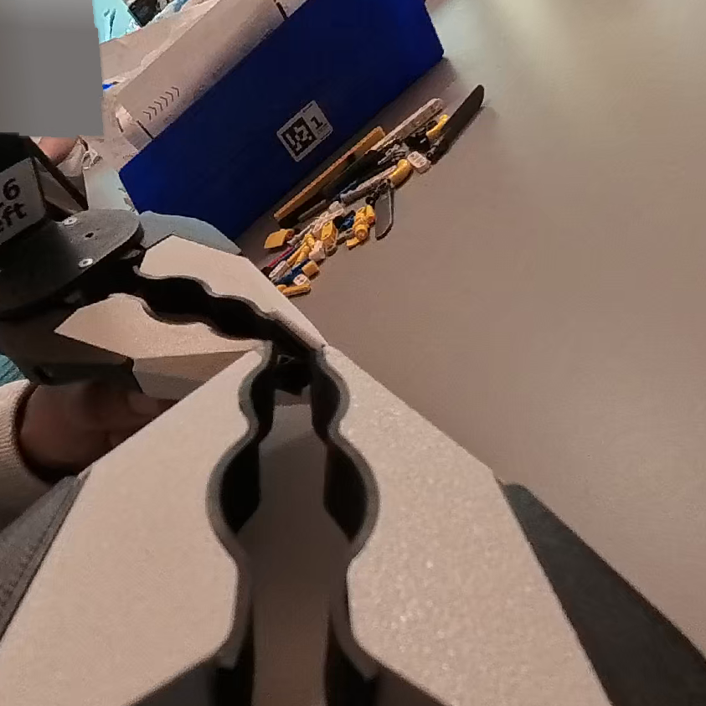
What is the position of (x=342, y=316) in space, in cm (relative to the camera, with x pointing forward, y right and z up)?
(36.0, -0.8, 1.7)

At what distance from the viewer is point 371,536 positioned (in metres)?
0.085

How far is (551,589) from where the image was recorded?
78mm

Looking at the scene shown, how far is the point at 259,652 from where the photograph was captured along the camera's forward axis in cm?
21.7

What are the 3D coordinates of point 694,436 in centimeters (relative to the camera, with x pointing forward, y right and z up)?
(18.8, 8.9, -2.4)

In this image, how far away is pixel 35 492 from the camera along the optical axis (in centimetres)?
33.0

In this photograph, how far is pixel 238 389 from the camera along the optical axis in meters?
0.112

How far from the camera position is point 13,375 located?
387.3cm

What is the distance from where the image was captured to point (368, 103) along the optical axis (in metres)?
0.582

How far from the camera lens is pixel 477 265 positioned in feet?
1.042

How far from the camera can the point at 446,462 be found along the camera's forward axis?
0.099m
